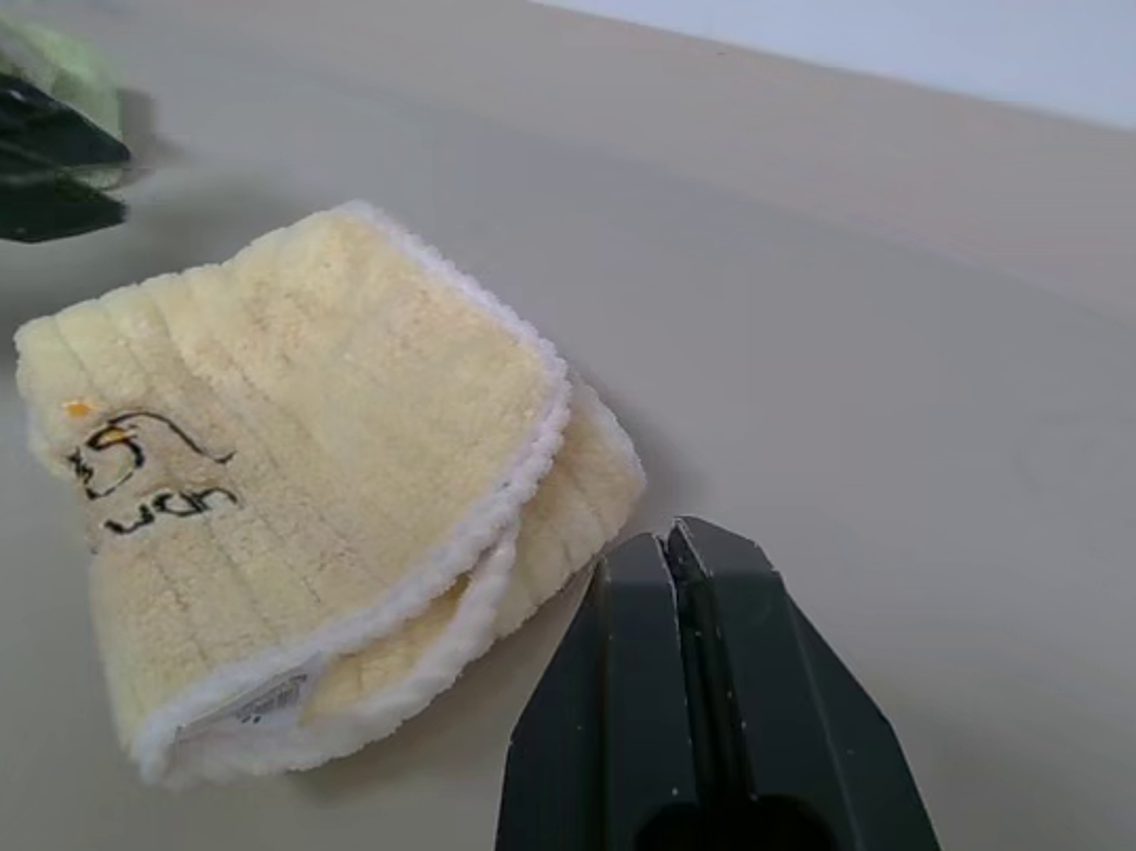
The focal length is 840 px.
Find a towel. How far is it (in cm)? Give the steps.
Position in the image: (338, 468)
Opposite edges: (92, 574), (587, 387)
Apparent size = √((587 - 92)² + (574 - 387)²) = 529 px
Actual size ≈ 11.9 cm
Distance from the camera = focal length · actual size / apparent size = 840 · 11.9 / 529 = 18.9 cm
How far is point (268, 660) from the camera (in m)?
0.154
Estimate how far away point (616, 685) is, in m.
0.065
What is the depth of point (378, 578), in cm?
16.9
